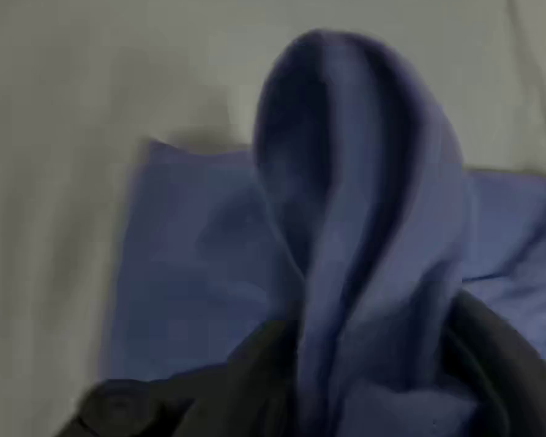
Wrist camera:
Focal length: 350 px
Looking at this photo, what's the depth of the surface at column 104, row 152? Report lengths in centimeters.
17.9 centimeters
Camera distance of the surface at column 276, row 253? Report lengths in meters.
0.170 meters
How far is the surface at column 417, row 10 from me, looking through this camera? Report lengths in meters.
0.252 meters
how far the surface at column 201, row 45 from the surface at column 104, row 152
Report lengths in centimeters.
8.8 centimeters
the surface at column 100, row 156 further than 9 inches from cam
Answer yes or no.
no
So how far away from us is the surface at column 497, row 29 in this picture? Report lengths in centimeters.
28.4 centimeters
